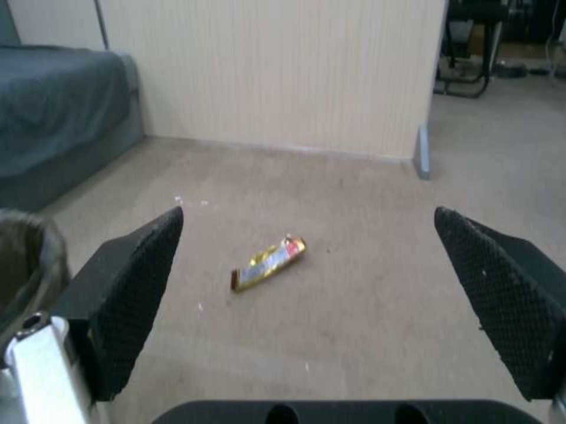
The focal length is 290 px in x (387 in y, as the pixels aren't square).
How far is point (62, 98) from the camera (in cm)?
91.1
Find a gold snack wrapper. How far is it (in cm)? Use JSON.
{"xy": [269, 263], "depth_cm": 67.5}
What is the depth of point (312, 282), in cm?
66.2
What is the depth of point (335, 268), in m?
0.70
